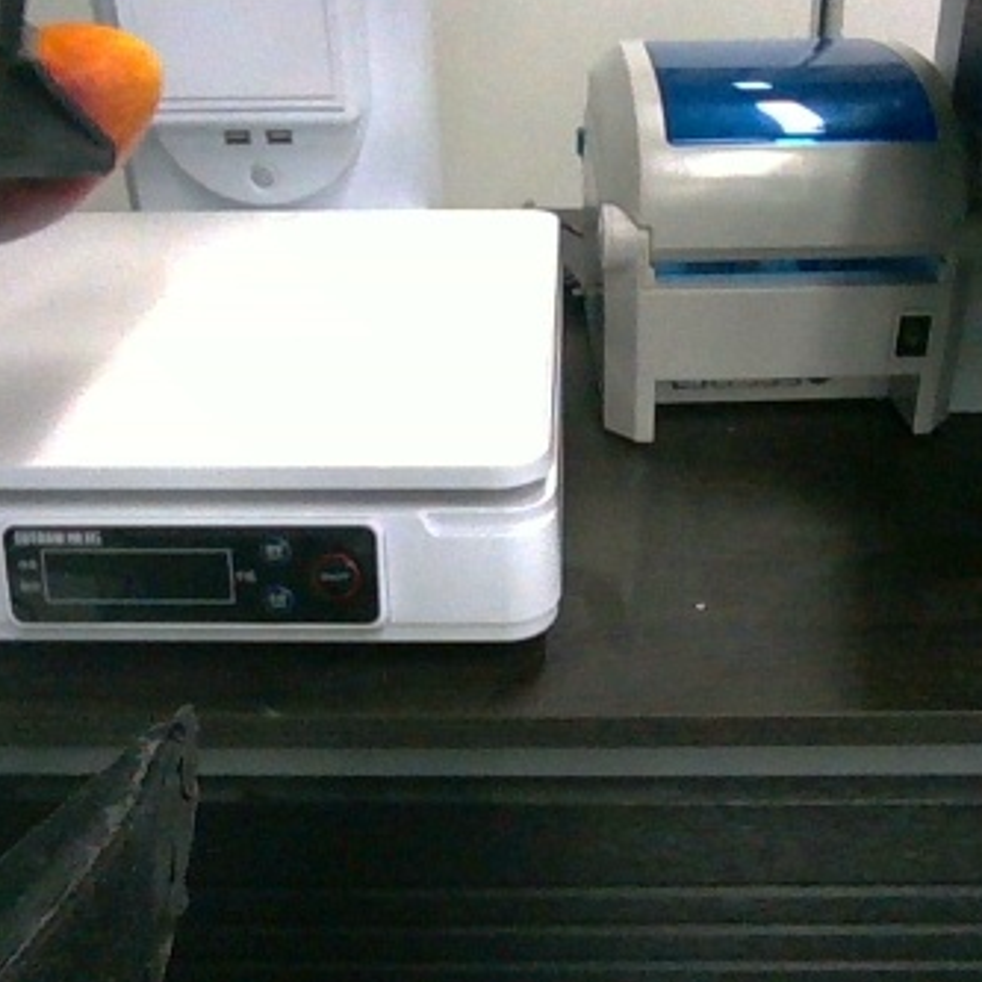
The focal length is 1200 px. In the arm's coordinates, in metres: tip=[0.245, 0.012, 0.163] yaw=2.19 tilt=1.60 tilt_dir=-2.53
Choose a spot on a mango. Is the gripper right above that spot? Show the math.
Mango: pixel (101, 78)
Spot straight below the gripper: below the image
Gap right in the image ≈ -0.143 m
Gap up in the image ≈ 0.275 m
Image right, in the arm's axes = (cos(yaw), sin(yaw)) = (cos(2.19), sin(2.19)) = (-0.580, 0.814)
Image up, in the arm's axes = (-sin(yaw), cos(yaw)) = (-0.814, -0.580)
Move = gap right × image right + gap up × image up = -0.143 × (-0.580, 0.814) + 0.275 × (-0.814, -0.580) = (-0.141, -0.276) m
Target = tip + move = (0.245, 0.012) + (-0.141, -0.276) = (0.104, -0.264) m
Length of the move = √((-0.141)² + (-0.276)²) = 0.310 m
Lined up (within 0.02 m)? 0.310 ≥ 0.02, so no
